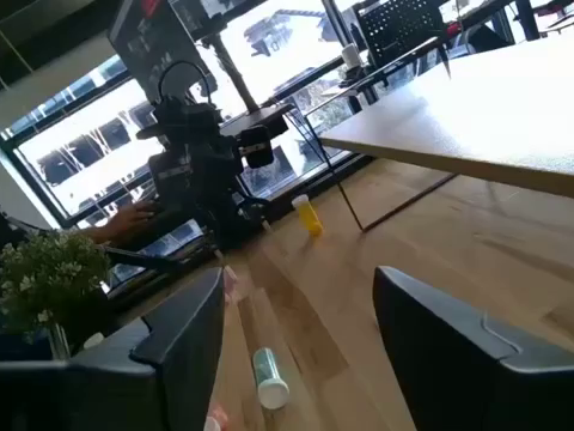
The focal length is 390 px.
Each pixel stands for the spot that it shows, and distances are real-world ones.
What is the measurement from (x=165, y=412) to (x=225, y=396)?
14.05 inches

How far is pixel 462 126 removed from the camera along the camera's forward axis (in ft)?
0.923

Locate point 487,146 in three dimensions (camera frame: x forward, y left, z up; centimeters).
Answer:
(23.2, -11.7, 4.0)

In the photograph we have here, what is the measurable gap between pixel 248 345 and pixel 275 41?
3.328 meters

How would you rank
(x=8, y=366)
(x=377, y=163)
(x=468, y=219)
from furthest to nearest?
(x=377, y=163) → (x=468, y=219) → (x=8, y=366)

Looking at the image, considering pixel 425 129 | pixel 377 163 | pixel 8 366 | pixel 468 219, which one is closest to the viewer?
pixel 8 366

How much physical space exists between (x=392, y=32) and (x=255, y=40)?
1.198m

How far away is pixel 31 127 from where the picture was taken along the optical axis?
3.000 meters

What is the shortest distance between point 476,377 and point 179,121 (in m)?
0.619

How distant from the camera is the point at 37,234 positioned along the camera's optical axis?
0.639 m

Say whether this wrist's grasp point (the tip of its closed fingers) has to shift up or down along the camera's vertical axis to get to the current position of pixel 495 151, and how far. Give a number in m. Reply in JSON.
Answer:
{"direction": "up", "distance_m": 0.054}

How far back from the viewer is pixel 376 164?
2.485 ft

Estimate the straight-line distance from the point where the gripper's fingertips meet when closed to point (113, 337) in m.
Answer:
0.057

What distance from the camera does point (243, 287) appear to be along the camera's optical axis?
0.573 meters

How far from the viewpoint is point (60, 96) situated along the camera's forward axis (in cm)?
293.3

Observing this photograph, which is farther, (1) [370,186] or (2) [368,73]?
(2) [368,73]

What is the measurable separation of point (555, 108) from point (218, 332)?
0.241 m

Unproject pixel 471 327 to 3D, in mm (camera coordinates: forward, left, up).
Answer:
(71, -33, -20)

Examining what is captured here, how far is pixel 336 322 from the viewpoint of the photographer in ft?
1.311

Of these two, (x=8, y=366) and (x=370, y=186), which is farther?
(x=370, y=186)

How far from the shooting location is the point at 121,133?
10.473ft

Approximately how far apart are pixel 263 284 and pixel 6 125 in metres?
3.269

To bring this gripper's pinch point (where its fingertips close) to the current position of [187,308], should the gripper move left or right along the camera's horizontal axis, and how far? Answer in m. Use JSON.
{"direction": "left", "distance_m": 0.026}

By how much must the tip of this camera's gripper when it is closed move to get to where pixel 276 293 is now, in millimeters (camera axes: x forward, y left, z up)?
(402, 19, -84)

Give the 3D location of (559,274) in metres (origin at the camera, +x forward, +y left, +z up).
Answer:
(0.319, -0.218, -0.047)

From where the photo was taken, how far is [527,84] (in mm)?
287

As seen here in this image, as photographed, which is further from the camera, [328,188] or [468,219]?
[328,188]
